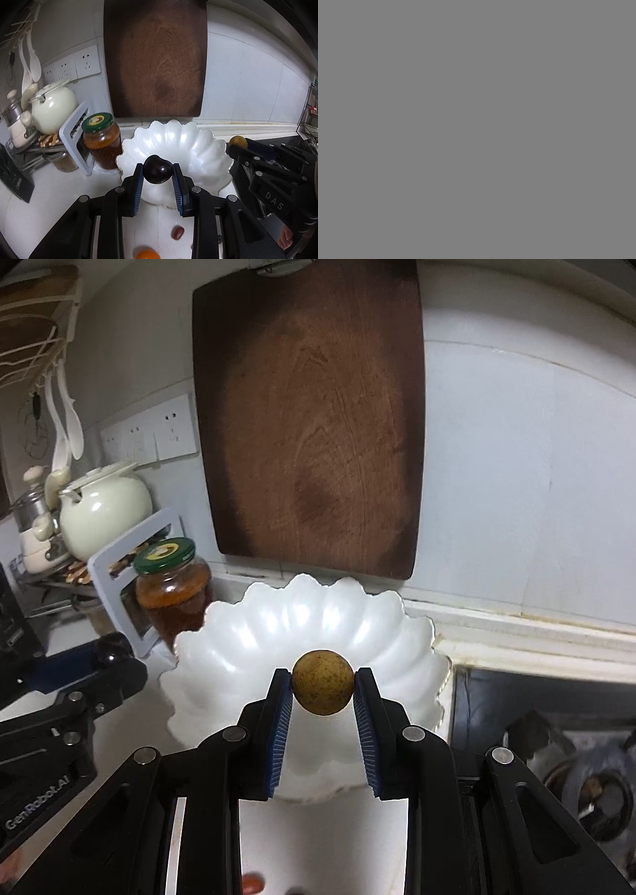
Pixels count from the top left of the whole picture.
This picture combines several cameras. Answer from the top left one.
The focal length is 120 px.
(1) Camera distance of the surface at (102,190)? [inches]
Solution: I'd say 10.9 inches.
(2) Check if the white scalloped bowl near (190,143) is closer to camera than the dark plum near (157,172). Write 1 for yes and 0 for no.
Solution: 0
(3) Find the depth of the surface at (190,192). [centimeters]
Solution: It's 7.3 centimeters away.
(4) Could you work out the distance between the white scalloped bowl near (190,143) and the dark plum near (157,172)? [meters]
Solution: 0.294 meters
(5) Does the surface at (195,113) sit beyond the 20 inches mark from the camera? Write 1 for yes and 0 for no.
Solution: 0
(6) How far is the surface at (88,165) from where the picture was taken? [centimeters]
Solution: About 30.3 centimeters.
